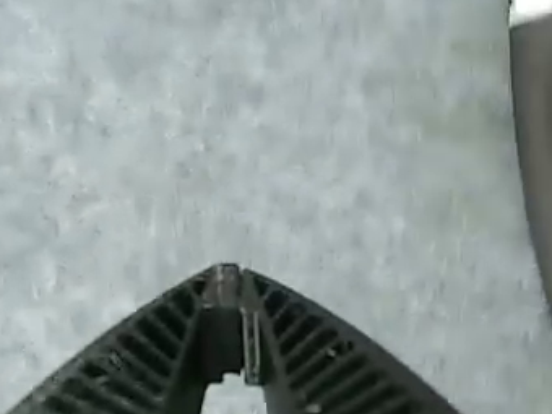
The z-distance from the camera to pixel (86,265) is 22.1 centimetres.
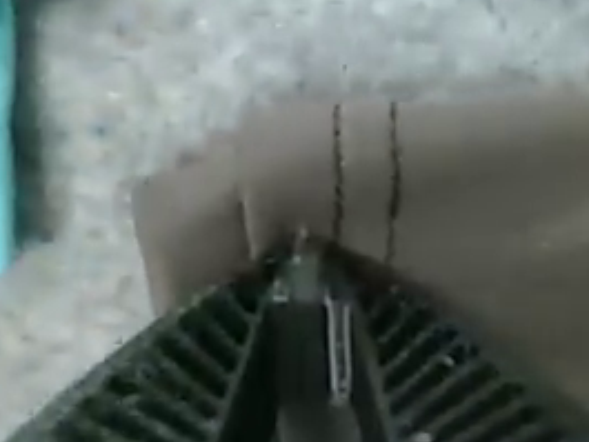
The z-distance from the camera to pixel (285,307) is 11.8 centimetres.
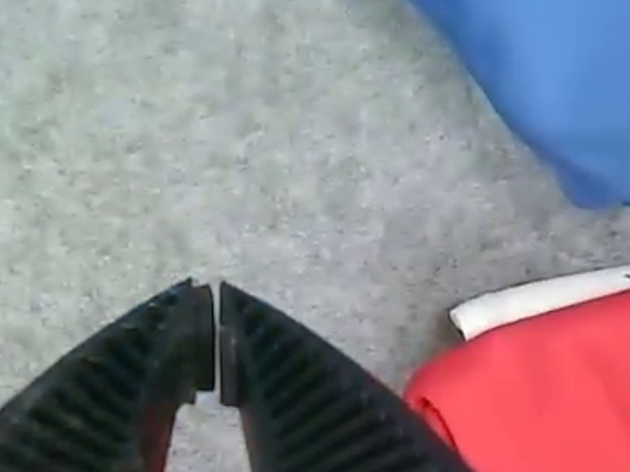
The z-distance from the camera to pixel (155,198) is 20.1 centimetres.
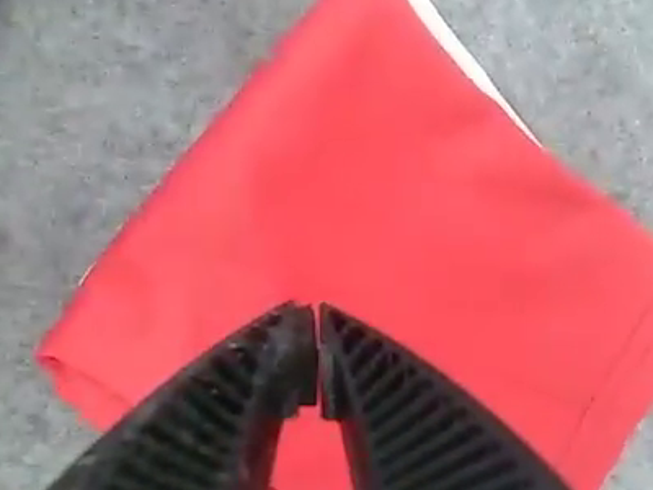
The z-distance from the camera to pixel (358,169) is 22.3 centimetres.
